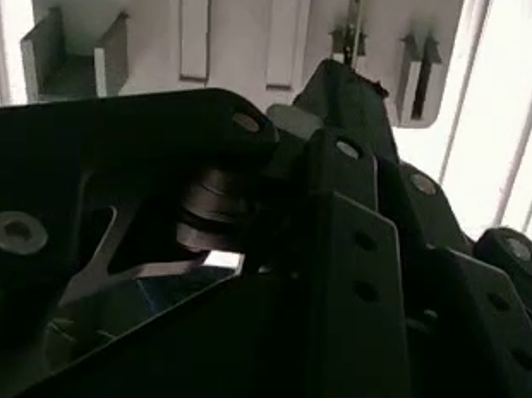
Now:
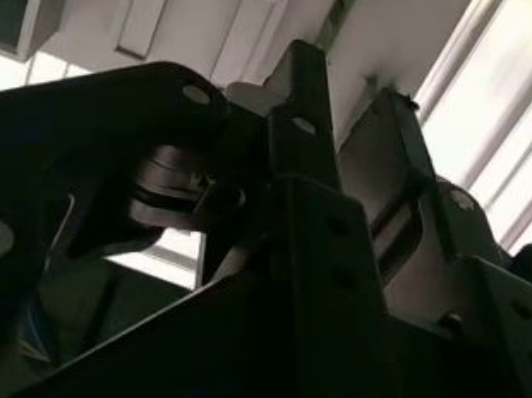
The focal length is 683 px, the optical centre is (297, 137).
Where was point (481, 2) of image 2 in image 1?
out of view
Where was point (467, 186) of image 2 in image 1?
out of view
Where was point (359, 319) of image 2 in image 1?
on the gripper
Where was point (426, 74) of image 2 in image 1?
[458, 19]
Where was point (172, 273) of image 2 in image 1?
hidden
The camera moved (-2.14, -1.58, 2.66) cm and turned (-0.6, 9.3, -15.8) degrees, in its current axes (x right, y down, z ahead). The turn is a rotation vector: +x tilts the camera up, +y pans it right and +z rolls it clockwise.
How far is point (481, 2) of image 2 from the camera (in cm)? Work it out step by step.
Same point in image 1: out of view, so can't triangulate
Depth ≈ 29.7 cm
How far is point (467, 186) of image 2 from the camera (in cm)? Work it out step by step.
Same point in image 1: out of view, so can't triangulate
Depth ≈ 34.7 cm
